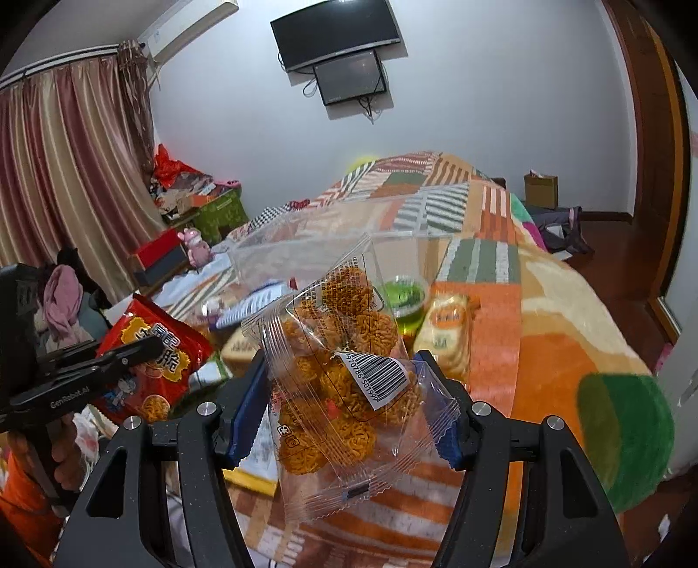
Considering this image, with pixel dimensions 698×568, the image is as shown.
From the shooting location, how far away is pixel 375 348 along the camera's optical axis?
101mm

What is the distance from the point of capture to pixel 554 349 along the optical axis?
0.15 metres

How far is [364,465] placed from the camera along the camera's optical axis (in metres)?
0.08

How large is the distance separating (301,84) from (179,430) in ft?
6.12

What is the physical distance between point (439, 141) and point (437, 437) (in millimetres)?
1714

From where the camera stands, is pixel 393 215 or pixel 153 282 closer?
pixel 393 215

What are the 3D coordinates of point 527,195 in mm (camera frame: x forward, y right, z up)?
(1178, 1039, 531)

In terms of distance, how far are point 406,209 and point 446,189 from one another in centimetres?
13.4

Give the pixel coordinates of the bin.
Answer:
(306,236)

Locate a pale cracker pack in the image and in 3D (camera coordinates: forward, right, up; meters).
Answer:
(449, 337), at (0.182, 0.078, -0.034)

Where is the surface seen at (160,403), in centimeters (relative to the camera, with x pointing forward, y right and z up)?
(17.0, -14.9, -9.3)

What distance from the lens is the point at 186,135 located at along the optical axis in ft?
5.46

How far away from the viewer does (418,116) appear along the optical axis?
1.32 metres

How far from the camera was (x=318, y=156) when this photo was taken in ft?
5.33

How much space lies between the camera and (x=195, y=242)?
3.683 feet

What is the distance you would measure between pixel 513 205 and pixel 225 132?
1942 millimetres

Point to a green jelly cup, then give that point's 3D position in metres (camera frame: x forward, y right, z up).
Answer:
[406, 302], at (0.217, 0.053, -0.009)

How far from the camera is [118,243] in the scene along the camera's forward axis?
1363mm

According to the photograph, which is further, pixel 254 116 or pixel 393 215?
pixel 254 116

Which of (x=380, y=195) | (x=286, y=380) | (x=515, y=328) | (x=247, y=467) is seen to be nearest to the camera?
(x=286, y=380)
